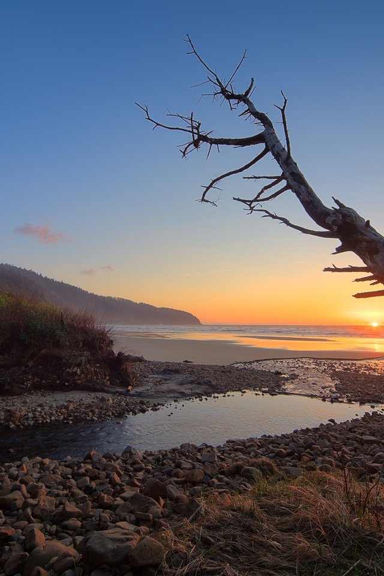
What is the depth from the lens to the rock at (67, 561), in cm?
321.5
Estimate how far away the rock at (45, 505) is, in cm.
481.2
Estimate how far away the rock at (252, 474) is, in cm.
601.2
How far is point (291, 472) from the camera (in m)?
6.113
